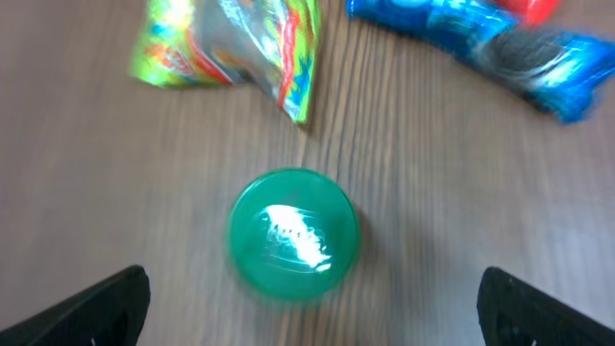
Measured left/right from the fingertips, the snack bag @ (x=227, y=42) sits 55 mm to the left.
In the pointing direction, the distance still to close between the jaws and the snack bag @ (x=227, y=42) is 158 mm.
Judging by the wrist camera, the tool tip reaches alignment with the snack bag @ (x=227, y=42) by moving up.
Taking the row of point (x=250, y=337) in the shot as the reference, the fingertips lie above it.
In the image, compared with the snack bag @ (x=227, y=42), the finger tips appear lower.
